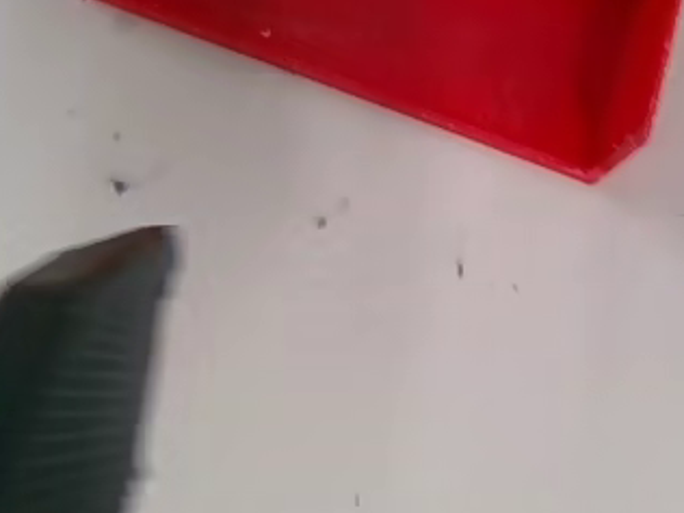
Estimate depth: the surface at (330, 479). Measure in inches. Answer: 10.9 inches.
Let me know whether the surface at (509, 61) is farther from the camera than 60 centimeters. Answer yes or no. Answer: No.
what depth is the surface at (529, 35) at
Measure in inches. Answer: 11.8 inches.
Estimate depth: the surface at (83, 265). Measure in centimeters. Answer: 9.0 centimeters.
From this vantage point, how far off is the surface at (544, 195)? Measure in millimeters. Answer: 295 millimeters.
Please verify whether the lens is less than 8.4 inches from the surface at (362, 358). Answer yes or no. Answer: No.
